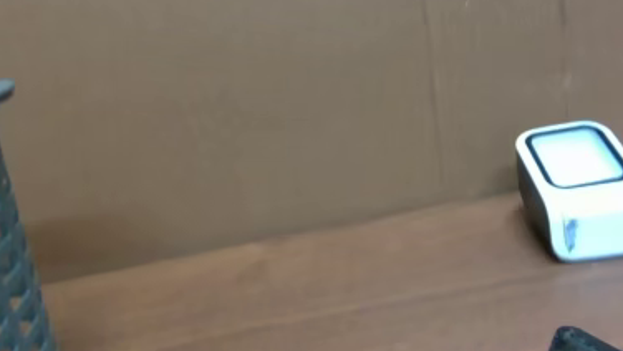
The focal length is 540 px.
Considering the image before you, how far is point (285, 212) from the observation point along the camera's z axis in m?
0.660

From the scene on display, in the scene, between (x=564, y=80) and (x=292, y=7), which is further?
(x=564, y=80)

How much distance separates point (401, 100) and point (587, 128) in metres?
0.186

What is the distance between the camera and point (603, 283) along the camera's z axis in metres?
0.483

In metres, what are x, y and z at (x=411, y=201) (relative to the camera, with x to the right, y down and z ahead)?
(0.118, 0.031, 0.664)

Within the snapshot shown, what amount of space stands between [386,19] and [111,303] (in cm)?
44.0

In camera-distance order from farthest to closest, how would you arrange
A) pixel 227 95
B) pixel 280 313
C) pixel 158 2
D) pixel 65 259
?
pixel 65 259 → pixel 227 95 → pixel 158 2 → pixel 280 313

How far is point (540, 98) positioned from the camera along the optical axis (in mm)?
629

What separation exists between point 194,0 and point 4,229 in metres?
0.325

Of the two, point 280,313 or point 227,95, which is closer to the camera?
point 280,313

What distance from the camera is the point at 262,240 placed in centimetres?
66.6

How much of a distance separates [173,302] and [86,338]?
95 millimetres

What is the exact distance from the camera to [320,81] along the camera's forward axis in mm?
608

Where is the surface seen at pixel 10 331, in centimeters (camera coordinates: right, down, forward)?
(-20.1, 10.5, 34.1)

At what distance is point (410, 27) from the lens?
592 millimetres

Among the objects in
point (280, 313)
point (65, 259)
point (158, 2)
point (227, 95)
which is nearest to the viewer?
point (280, 313)

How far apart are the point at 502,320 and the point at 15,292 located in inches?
15.00

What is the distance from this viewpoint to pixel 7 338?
1.110 feet

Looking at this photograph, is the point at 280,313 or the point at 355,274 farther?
the point at 355,274

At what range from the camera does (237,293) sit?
0.570m

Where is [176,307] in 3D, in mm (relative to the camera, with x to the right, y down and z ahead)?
(-145, 141, 567)

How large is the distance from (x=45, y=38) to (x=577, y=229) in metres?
0.572

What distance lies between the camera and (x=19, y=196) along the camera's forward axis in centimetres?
63.2
